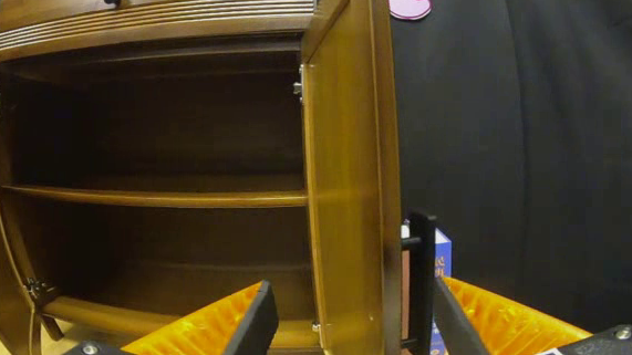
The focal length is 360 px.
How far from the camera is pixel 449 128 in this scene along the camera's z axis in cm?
93.0

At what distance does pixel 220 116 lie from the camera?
30.56 inches

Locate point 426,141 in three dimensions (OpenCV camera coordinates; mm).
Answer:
(304, -108, 937)

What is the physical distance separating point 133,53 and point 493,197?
967 mm

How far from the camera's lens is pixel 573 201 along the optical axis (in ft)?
2.49

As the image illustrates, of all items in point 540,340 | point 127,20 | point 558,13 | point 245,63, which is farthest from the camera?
point 558,13

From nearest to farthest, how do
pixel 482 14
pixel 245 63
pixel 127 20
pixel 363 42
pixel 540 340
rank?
pixel 540 340, pixel 363 42, pixel 127 20, pixel 245 63, pixel 482 14

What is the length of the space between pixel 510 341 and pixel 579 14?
97.8cm

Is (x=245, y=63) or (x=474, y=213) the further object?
(x=474, y=213)

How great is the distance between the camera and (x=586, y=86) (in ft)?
2.23

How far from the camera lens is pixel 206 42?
0.39m

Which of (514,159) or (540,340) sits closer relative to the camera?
(540,340)

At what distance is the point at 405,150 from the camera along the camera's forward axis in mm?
943

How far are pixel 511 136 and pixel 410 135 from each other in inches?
12.44

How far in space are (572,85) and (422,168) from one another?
19.51 inches

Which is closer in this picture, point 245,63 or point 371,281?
point 371,281

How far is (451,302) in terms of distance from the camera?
12.7 cm

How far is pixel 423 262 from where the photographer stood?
20.9cm

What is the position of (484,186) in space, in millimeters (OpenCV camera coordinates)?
(480, 44, 943)

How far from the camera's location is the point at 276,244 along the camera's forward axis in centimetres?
82.7

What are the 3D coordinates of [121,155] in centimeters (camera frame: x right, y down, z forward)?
(-47.1, -4.1, 76.9)

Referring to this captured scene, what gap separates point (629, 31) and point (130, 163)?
1234 mm

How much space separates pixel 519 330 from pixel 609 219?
835 mm
